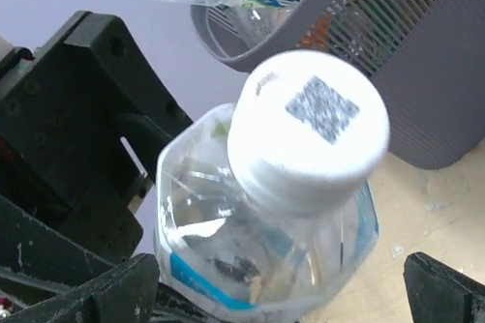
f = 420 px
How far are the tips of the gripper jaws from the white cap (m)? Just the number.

0.06

